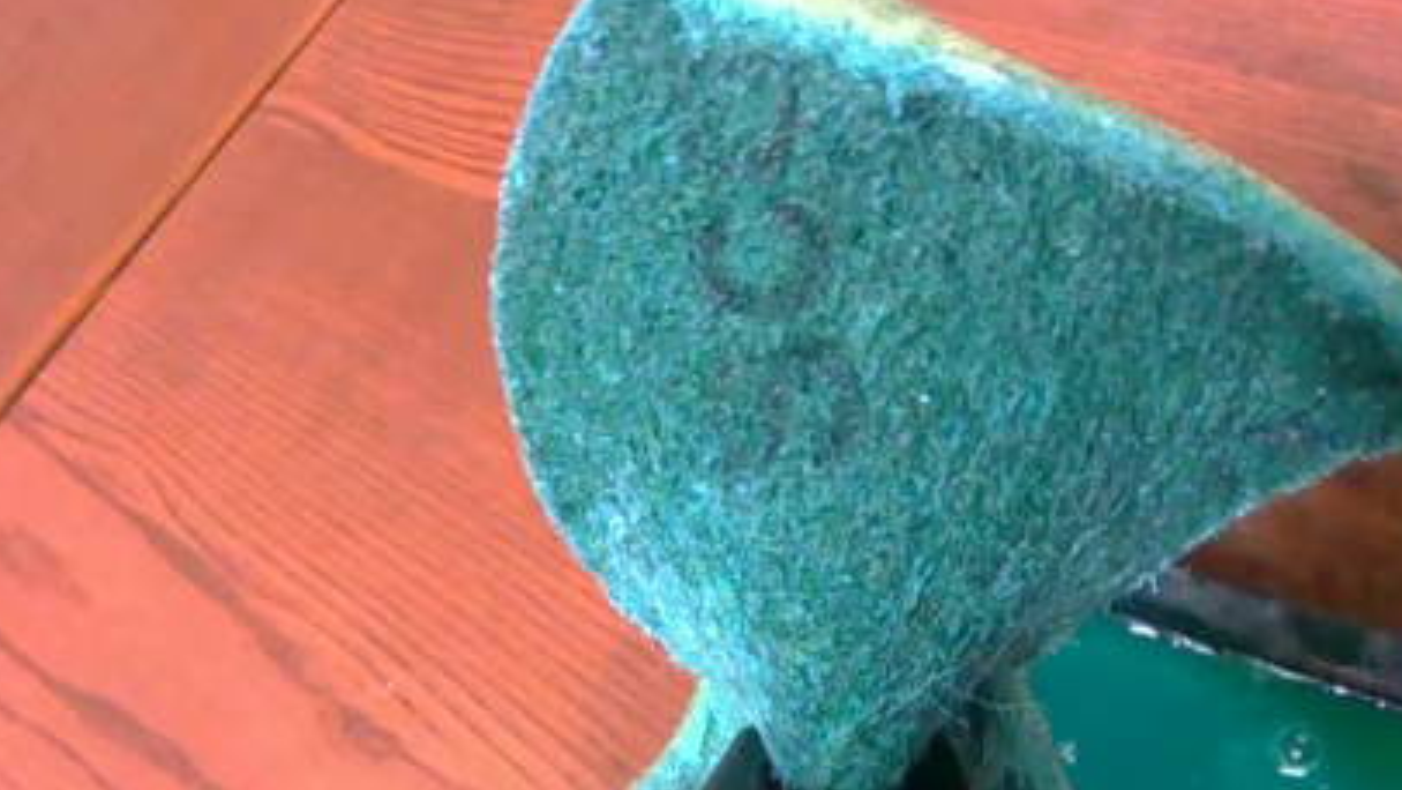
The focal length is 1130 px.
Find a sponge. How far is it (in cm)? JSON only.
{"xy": [936, 337], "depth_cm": 7.6}
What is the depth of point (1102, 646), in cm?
31.6
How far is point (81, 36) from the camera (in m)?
0.51
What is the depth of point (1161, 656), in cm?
30.9
